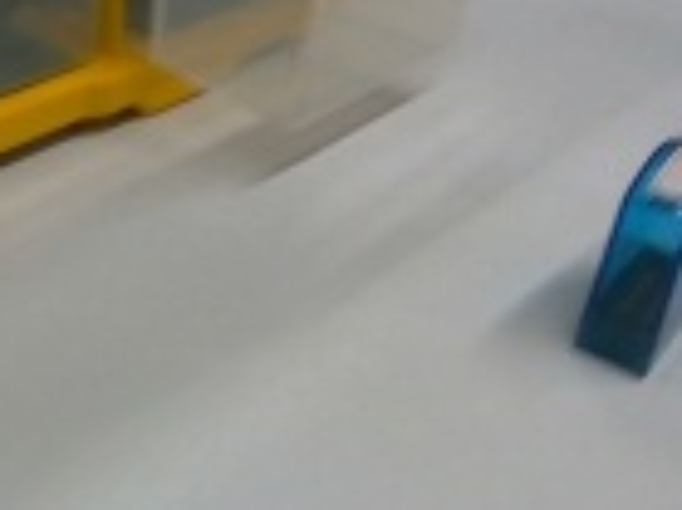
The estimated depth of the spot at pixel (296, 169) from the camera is 40.1 centimetres.
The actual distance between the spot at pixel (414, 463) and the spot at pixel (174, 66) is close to 18.1 centimetres.
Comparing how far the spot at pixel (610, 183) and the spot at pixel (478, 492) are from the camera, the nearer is the spot at pixel (478, 492).
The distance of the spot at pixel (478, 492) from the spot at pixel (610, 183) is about 17.6 centimetres.
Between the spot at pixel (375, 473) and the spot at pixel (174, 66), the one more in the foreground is the spot at pixel (375, 473).
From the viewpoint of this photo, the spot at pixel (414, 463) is 28.7 centimetres away.
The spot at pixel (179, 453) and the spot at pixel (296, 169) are 15.3 centimetres apart.
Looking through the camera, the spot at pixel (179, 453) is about 27.6 centimetres away.
